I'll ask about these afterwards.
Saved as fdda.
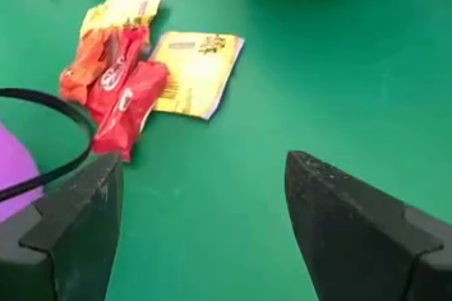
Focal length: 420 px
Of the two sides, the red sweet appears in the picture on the left.
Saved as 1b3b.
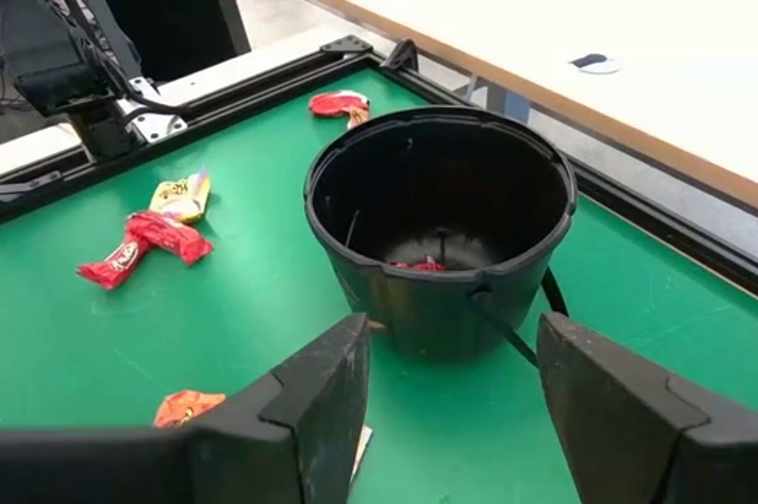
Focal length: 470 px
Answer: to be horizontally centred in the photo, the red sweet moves right.
